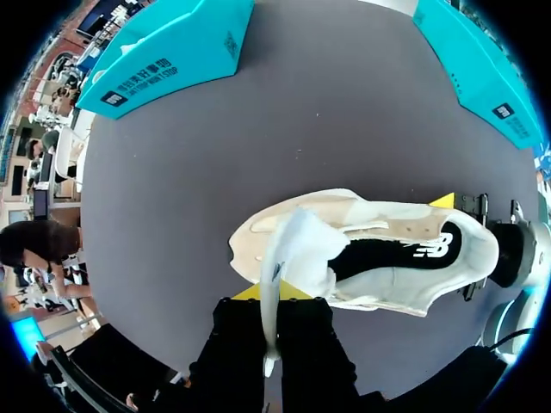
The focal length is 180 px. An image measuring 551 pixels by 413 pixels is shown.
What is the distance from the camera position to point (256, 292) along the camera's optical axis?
0.304 ft

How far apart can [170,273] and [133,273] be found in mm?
124

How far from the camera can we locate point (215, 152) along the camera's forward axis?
233 millimetres

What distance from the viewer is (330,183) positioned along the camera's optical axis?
0.21 m

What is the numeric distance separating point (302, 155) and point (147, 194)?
0.26 meters

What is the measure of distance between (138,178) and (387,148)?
0.41 metres

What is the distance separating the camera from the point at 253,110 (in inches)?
8.70

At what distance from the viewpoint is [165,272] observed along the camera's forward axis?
0.26 metres

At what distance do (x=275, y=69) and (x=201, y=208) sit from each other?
236 millimetres

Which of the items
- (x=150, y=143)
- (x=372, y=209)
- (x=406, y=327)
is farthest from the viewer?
(x=150, y=143)

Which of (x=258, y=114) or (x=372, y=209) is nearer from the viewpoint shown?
(x=372, y=209)

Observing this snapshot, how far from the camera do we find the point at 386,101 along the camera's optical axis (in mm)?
185

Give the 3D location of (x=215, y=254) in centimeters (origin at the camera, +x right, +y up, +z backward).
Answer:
(-8.0, -6.0, -23.7)

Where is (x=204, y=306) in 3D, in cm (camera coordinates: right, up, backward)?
(-11.0, -15.2, -24.5)

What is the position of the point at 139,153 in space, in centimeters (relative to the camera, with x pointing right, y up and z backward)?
(-25.8, 11.0, -26.6)

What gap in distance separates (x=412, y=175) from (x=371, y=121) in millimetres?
88

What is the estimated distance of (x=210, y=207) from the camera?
0.24 meters

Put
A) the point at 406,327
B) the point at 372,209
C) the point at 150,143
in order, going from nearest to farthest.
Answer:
the point at 372,209 → the point at 406,327 → the point at 150,143

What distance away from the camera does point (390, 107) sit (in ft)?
0.60

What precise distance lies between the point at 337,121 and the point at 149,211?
1.053 feet

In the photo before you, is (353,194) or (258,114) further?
(258,114)

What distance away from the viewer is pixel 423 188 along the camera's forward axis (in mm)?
180

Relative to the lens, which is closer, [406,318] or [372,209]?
[372,209]
